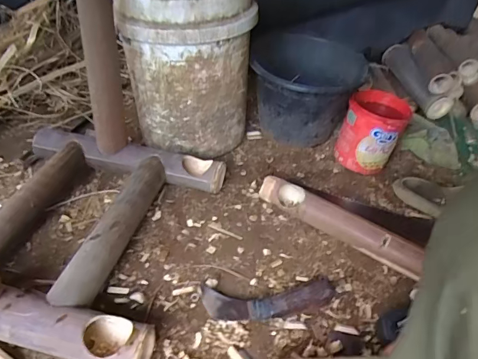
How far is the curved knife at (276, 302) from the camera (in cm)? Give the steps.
Edges: (201, 302), (334, 296)
True size parallel to the image plane ≈ 22.1 cm
Apparent size = √((334 - 201)² + (302 - 296)²) = 133 px
Focal length ≈ 400 px
Depth = focal length · true size / apparent size = 400 · 22.1 / 133 = 66.5 cm
